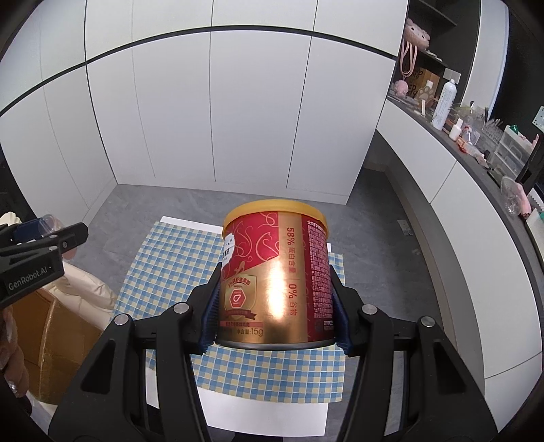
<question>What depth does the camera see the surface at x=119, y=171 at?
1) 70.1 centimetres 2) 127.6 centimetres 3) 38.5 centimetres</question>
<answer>2) 127.6 centimetres</answer>
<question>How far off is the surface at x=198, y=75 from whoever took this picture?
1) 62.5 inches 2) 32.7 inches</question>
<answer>2) 32.7 inches</answer>
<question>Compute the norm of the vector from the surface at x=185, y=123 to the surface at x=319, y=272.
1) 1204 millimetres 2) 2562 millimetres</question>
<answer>1) 1204 millimetres</answer>
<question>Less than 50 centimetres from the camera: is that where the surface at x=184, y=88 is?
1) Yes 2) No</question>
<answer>2) No</answer>
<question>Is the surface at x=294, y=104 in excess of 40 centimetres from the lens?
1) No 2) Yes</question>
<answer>2) Yes</answer>
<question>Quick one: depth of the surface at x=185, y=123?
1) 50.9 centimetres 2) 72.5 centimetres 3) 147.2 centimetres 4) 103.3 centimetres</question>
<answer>4) 103.3 centimetres</answer>
